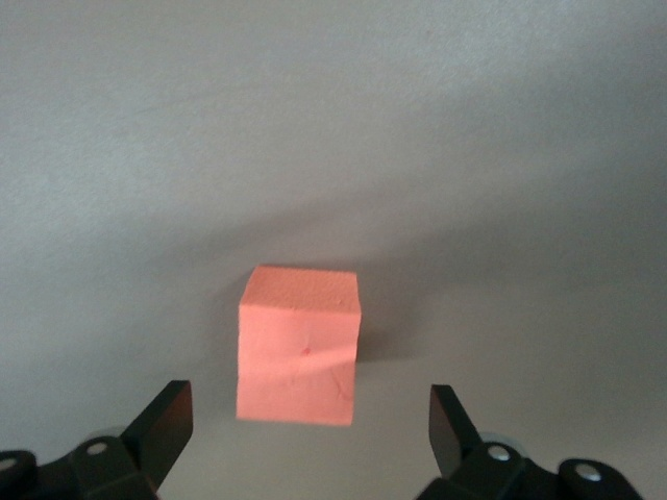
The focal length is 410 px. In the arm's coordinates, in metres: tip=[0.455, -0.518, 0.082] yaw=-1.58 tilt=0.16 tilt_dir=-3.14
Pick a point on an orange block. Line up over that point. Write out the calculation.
Orange block: at (299, 345)
Going straight down, the gripper lands at: (314, 369)
Offset right in the picture: about -0.007 m
Offset up in the picture: about 0.013 m
Picture right, in the arm's axes = (cos(yaw), sin(yaw)) = (cos(-1.58), sin(-1.58)) = (-0.009, -1.000)
Picture up, in the arm's axes = (-sin(yaw), cos(yaw)) = (1.000, -0.009)
Move = offset right * picture right + offset up * picture up = -0.007 * (-0.009, -1.000) + 0.013 * (1.000, -0.009) = (0.013, 0.007) m
New position = tip + move = (0.455, -0.518) + (0.013, 0.007) = (0.468, -0.511) m
Length of the move = sqrt(0.013^2 + 0.007^2) = 0.015 m
Lined up to begin with (within 0.02 m)? 0.015 < 0.02, so yes
